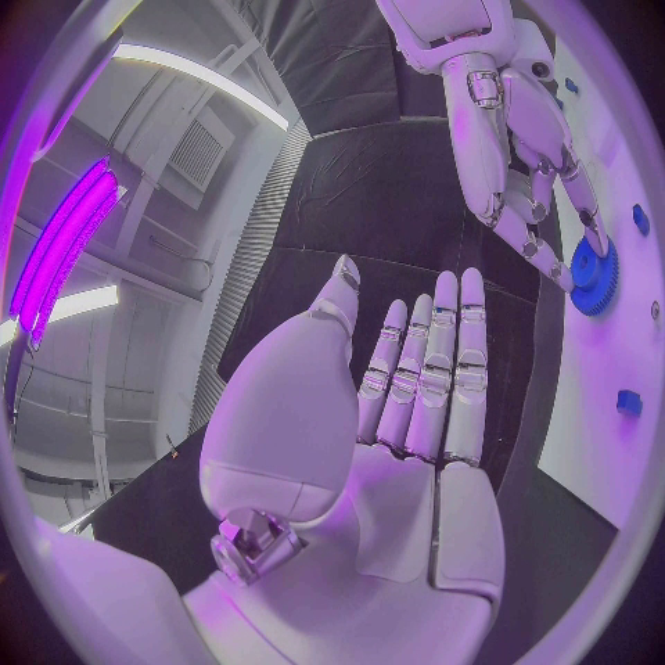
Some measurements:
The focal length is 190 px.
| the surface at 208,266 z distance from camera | 1.374 m |
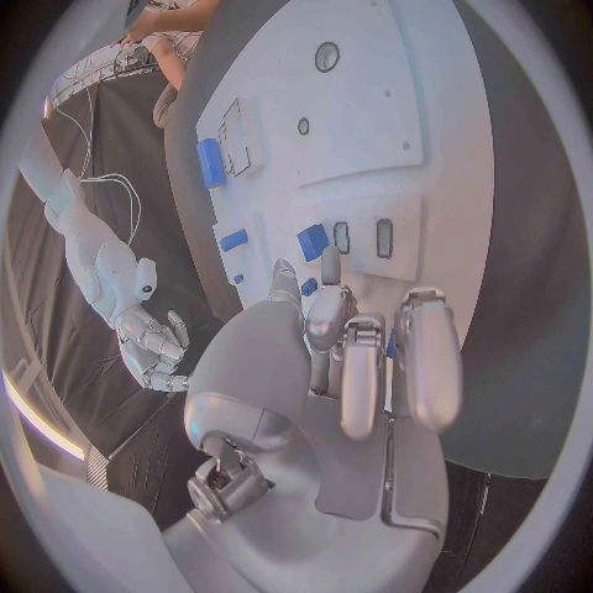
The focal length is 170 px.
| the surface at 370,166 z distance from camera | 0.096 m |
